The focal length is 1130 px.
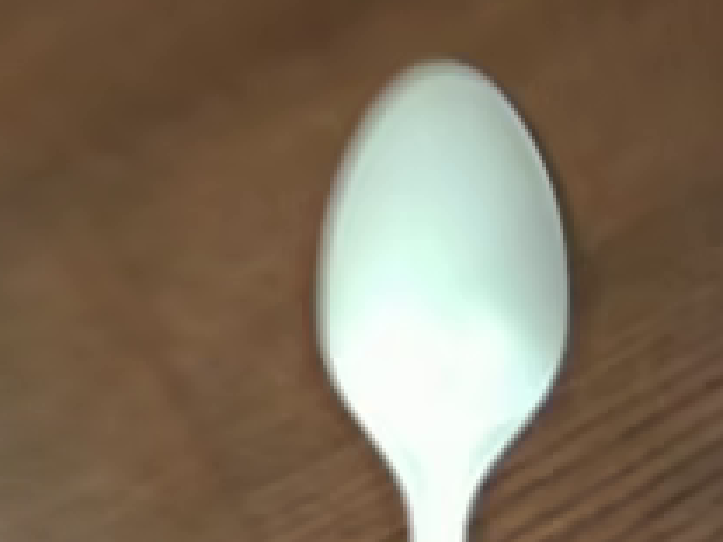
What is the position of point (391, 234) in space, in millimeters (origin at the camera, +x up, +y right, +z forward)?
(5, 4, 172)

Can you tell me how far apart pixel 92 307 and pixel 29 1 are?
5.1cm

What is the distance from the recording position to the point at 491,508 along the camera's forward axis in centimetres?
17.1

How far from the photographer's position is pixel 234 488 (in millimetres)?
173

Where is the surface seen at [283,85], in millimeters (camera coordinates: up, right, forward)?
(29, -13, 177)

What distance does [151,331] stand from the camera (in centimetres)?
17.5

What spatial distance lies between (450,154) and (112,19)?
0.06 meters

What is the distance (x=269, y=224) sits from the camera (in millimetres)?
175

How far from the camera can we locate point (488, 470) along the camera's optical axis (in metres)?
0.17

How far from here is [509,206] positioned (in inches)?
6.77

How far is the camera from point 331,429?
0.567 ft

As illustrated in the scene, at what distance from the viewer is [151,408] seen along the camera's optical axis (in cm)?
17.4

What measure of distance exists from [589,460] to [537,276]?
0.03 m

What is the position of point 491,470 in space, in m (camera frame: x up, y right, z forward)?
(-0.030, 0.019, 0.171)

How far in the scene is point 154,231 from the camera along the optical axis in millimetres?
176
